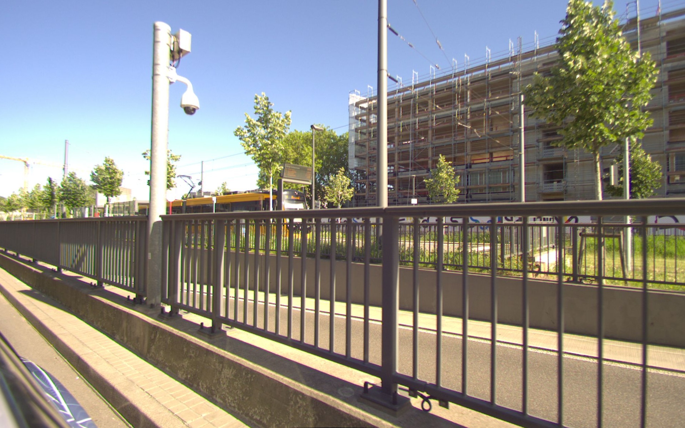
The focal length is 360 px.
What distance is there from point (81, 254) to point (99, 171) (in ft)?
82.2

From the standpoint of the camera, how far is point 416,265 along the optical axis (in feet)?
27.8

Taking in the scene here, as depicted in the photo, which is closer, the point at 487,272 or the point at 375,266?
the point at 487,272

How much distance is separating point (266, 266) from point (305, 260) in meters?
1.82

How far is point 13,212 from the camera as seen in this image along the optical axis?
60.3 m

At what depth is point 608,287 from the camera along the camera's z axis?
5674 mm

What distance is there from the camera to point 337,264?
943 centimetres

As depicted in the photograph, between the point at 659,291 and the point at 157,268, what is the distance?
17.6m

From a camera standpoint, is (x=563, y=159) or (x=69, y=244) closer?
(x=69, y=244)

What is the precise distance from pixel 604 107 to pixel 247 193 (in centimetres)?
2094

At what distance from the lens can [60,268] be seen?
6.44 m

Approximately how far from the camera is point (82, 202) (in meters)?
33.7

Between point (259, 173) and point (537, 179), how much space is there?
55.0 metres

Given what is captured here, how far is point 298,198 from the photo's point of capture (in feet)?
74.5

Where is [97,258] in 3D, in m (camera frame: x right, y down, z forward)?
(-3.41, 0.63, 5.07)

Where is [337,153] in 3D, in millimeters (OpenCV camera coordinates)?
(83, -10611, 65396)

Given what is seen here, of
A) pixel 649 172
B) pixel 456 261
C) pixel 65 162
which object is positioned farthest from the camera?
pixel 65 162

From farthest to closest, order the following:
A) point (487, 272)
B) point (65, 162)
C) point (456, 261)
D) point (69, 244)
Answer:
point (65, 162) → point (456, 261) → point (487, 272) → point (69, 244)

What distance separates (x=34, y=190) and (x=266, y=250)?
170 feet

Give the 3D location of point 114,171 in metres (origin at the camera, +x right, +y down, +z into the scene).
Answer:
(-16.91, -3.07, 27.01)

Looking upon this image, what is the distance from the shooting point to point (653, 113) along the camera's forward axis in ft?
22.5

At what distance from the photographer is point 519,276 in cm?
668
